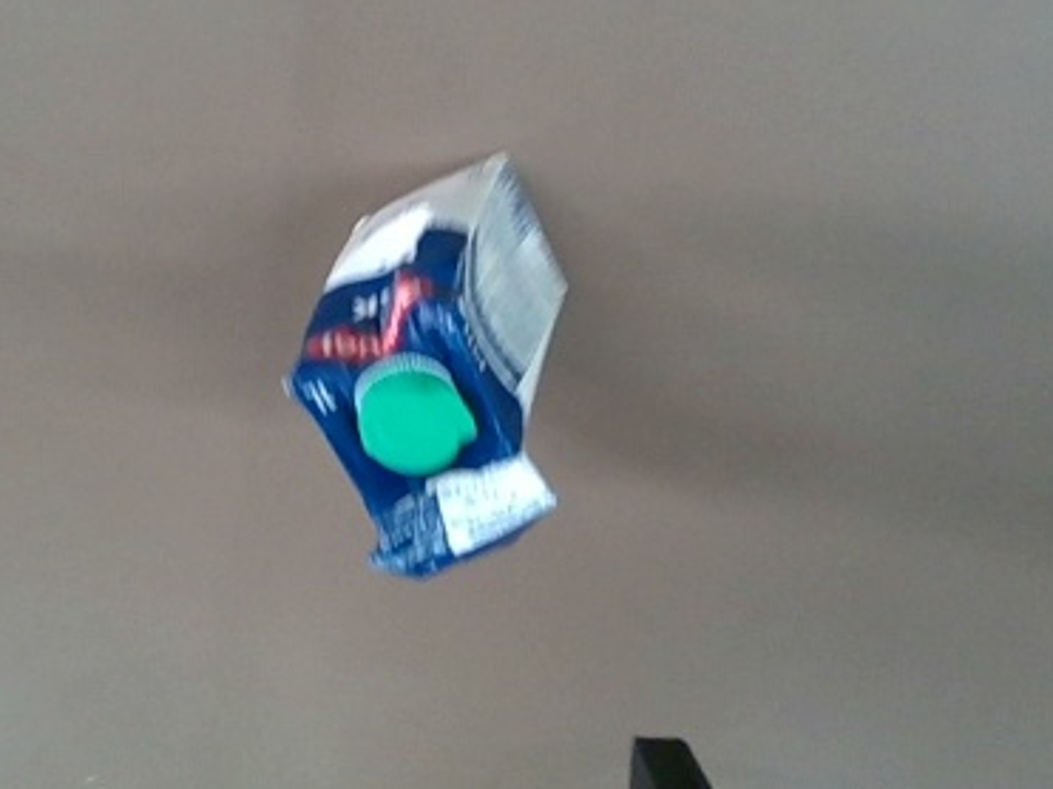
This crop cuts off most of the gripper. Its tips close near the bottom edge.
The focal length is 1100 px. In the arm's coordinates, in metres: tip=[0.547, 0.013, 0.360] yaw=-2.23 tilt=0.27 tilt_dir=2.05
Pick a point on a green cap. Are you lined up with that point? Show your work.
Green cap: at (418, 424)
Spot straight below the gripper: (412, 367)
Gap right in the image ≈ 0.002 m
Gap up in the image ≈ -0.017 m
Image right, in the arm's axes = (cos(yaw), sin(yaw)) = (cos(-2.23), sin(-2.23)) = (-0.612, -0.790)
Image up, in the arm's axes = (-sin(yaw), cos(yaw)) = (0.790, -0.612)
Move = gap right × image right + gap up × image up = 0.002 × (-0.612, -0.790) + (-0.017) × (0.790, -0.612) = (-0.015, 0.009) m
New position = tip + move = (0.547, 0.013) + (-0.015, 0.009) = (0.532, 0.022) m
Length of the move = √((-0.015)² + 0.009²) = 0.017 m
Lined up (within 0.02 m)? 0.017 < 0.02, so yes
